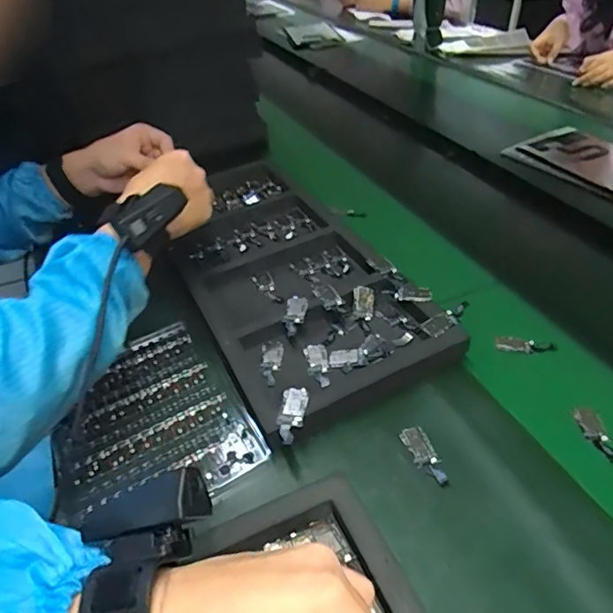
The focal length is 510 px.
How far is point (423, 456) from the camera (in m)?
0.438
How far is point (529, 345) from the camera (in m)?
0.537
